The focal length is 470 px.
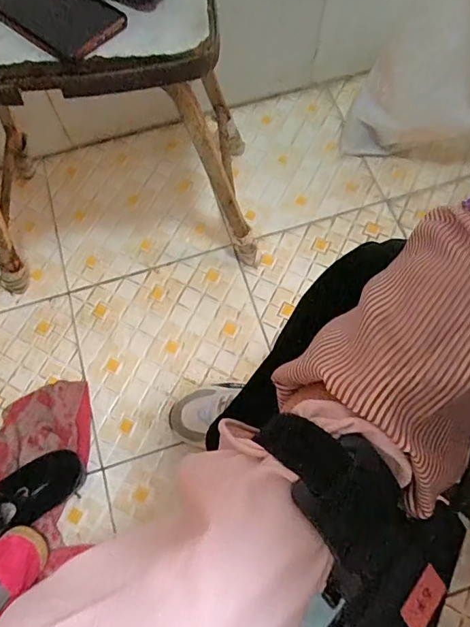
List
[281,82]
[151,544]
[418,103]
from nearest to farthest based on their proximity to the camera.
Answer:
1. [151,544]
2. [418,103]
3. [281,82]

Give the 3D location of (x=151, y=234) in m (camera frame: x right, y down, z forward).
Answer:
(-0.146, -0.138, 0.815)

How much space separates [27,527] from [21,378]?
0.730ft

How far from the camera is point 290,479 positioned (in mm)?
171

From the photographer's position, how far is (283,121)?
87.5 cm

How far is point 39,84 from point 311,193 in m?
0.52

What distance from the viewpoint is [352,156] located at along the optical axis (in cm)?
82.2

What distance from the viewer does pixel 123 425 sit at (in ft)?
2.35

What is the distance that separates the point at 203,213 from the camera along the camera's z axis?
0.84 meters

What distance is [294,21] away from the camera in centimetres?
76.8

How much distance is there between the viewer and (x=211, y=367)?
2.435ft

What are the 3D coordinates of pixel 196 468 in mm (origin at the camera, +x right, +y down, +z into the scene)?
(-15, 60, 189)

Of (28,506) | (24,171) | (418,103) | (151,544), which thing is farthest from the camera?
(24,171)

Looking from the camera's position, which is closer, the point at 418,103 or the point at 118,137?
the point at 418,103

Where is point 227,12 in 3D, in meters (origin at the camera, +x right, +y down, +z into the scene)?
(-0.014, -0.534, 0.811)

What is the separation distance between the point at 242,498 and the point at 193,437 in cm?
54.0

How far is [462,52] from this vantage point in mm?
647

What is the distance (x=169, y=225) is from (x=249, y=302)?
197 millimetres

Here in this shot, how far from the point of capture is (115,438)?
71.2cm

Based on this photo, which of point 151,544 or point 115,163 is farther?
point 115,163

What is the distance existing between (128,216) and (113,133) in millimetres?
172

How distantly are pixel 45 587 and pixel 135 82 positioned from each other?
396 millimetres

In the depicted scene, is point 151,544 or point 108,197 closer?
point 151,544
